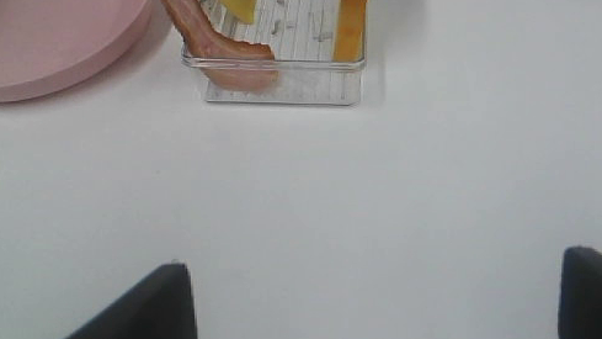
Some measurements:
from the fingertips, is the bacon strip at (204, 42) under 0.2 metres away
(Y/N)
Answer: N
